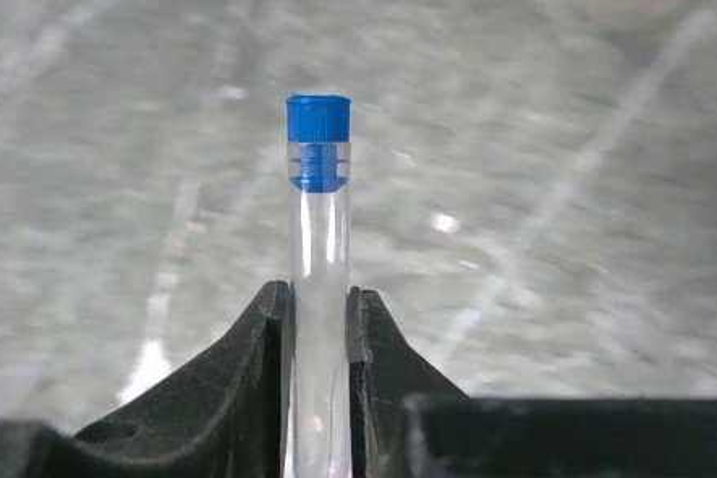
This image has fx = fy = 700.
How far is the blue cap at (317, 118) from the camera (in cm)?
13.8
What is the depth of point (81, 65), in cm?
34.6
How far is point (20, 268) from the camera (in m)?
0.35
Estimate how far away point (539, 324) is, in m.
0.24
